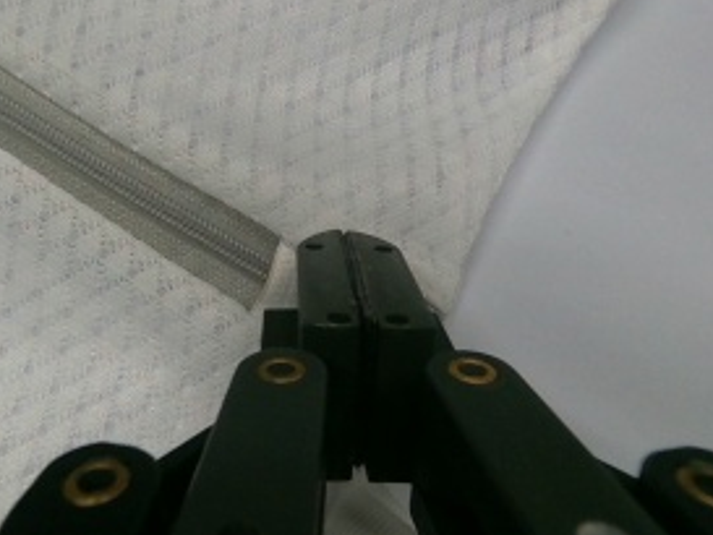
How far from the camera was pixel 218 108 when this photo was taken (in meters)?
0.131

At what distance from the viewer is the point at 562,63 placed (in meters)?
0.141

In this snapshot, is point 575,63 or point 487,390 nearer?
point 487,390

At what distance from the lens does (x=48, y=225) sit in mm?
116

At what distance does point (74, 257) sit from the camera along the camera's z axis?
11.5cm

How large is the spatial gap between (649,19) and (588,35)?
0.021 meters

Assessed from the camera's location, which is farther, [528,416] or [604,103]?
[604,103]

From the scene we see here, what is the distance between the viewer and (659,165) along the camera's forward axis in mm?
135

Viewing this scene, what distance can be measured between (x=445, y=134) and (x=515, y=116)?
0.017 metres

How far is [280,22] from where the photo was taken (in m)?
0.144

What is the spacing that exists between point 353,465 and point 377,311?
23mm

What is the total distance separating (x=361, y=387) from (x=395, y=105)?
0.255ft

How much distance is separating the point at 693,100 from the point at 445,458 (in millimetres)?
122

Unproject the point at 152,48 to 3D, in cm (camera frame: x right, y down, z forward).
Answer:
(-5.1, -5.5, 13.6)

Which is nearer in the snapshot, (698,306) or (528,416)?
(528,416)

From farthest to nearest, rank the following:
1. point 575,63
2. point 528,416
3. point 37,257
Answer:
point 575,63 > point 37,257 > point 528,416

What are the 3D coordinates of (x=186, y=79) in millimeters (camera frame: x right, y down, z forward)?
(-41, -46, 134)

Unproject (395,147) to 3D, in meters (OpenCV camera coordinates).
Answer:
(0.008, -0.027, 0.128)

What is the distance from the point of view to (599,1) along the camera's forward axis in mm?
148

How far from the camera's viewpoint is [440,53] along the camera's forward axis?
0.140 meters

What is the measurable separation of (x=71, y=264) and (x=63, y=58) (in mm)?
56

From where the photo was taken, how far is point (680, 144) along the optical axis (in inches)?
5.43

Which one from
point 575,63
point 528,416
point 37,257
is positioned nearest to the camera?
point 528,416
